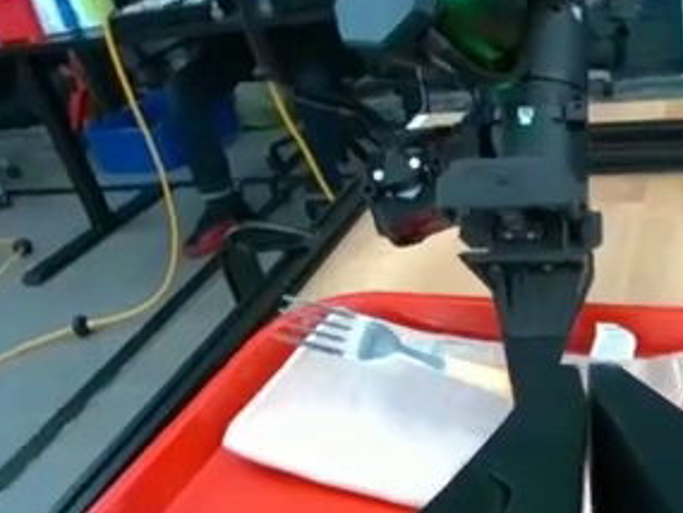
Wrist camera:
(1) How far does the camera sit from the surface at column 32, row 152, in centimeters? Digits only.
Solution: 384.6
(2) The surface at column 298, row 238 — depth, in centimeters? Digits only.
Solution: 60.7
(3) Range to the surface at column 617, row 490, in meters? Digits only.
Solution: 0.082
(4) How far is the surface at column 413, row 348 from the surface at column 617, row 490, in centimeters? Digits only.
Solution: 37.7
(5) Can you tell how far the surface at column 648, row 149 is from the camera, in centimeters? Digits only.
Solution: 62.0
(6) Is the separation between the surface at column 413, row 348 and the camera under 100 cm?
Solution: Yes
